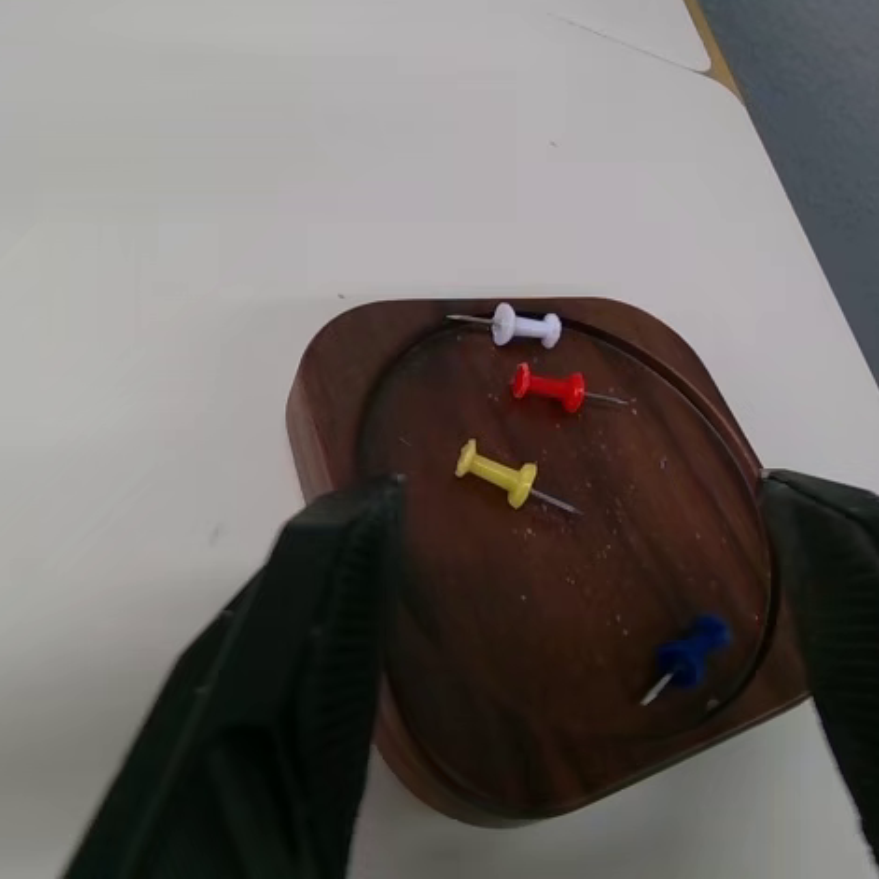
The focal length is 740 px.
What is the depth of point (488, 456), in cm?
15.4
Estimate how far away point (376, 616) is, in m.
0.082
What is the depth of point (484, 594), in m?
0.137
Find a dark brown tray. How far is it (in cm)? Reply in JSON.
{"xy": [536, 544], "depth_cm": 14.9}
